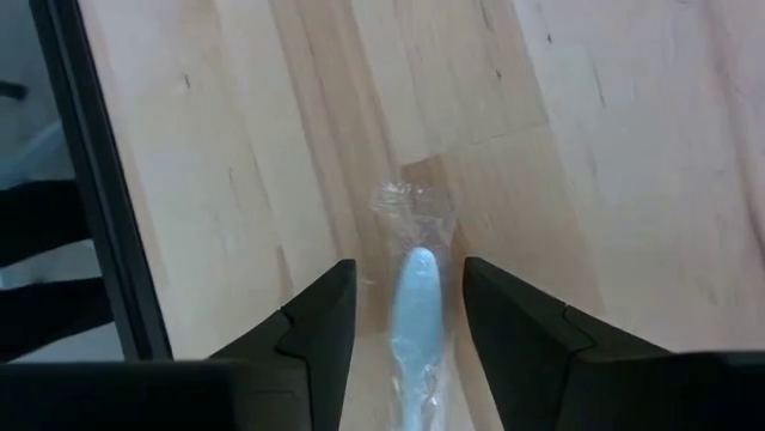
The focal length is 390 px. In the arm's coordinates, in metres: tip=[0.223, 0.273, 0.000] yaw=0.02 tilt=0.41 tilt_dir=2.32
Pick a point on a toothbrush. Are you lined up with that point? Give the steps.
Toothbrush: at (418, 311)
Where the gripper would land: (418, 279)
Offset right in the image ≈ 0.001 m
Offset up in the image ≈ -0.008 m
Image right, in the arm's axes = (cos(yaw), sin(yaw)) = (cos(0.02), sin(0.02)) = (1.000, 0.020)
Image up, in the arm's axes = (-sin(yaw), cos(yaw)) = (-0.020, 1.000)
Move = offset right · image right + offset up · image up = 0.001 · (1.000, 0.020) + (-0.008) · (-0.020, 1.000) = (0.001, -0.008) m
Target = tip + move = (0.223, 0.273) + (0.001, -0.008) = (0.224, 0.265) m
Distance to move = √(0.001² + (-0.008)²) = 0.008 m
Lined up (within 0.02 m)? 0.008 < 0.02, so yes
